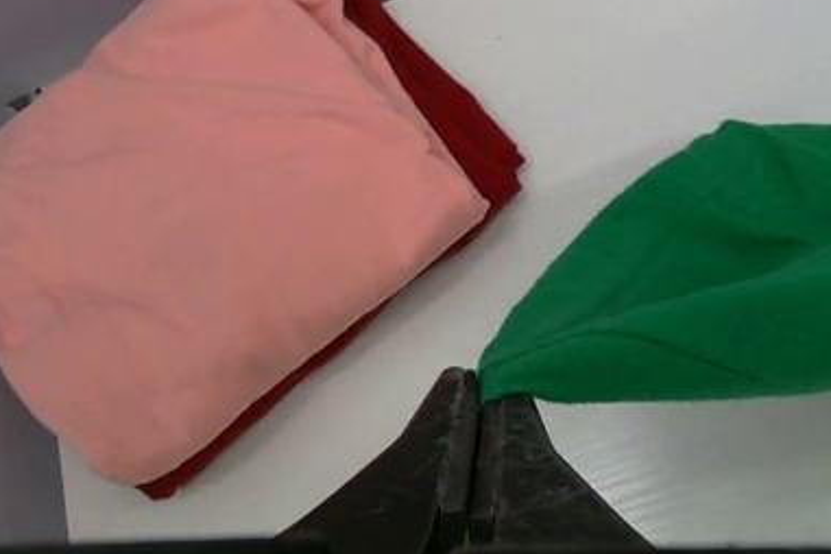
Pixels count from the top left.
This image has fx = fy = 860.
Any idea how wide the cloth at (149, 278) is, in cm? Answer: 22.3 centimeters
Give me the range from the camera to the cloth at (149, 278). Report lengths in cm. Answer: 40.7 centimeters
